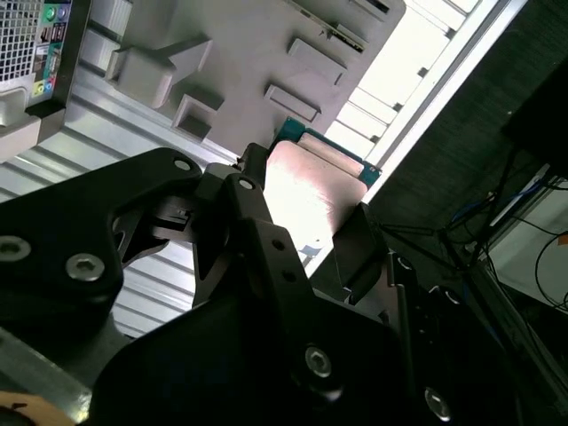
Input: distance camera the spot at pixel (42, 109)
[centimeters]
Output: 33.3 centimeters from the camera.
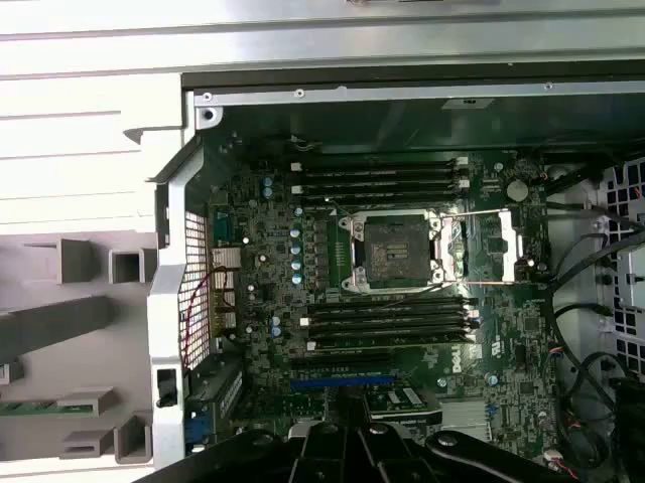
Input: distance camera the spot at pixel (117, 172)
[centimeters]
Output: 37.9 centimeters from the camera.
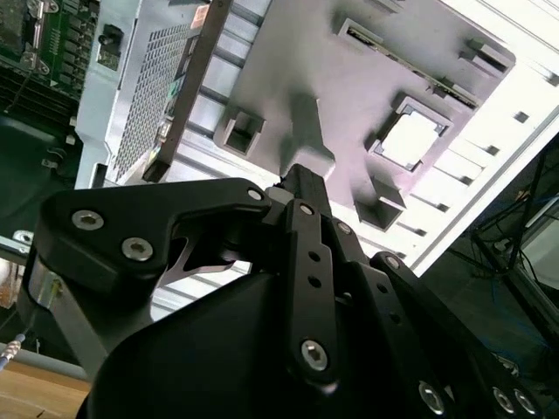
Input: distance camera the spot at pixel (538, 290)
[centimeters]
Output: 104.1 centimeters from the camera.
